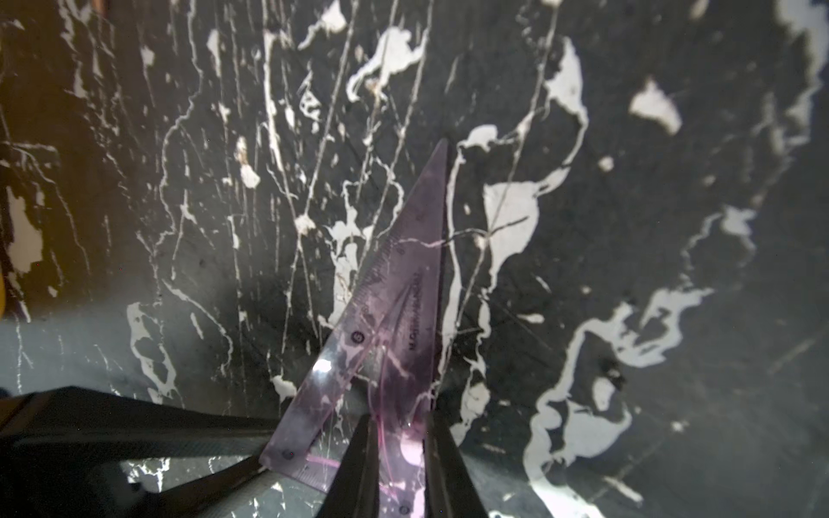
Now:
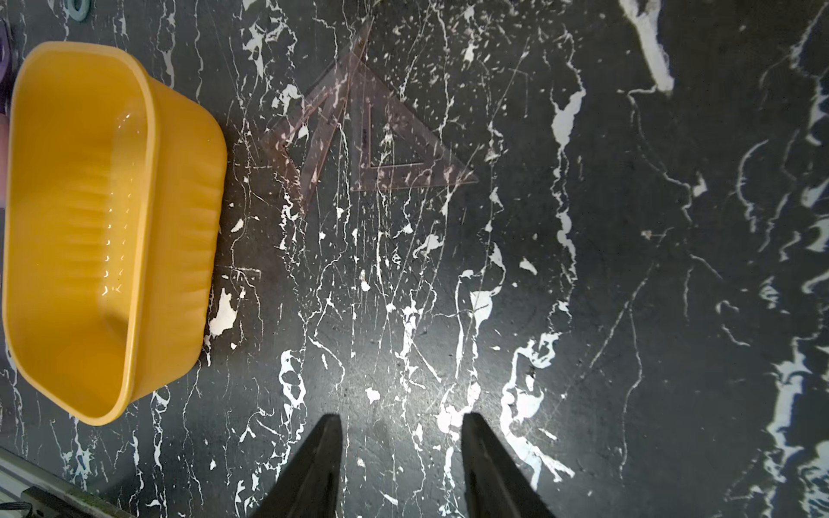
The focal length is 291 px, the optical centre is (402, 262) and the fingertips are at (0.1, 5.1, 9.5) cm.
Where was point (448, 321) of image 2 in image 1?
[428, 258]
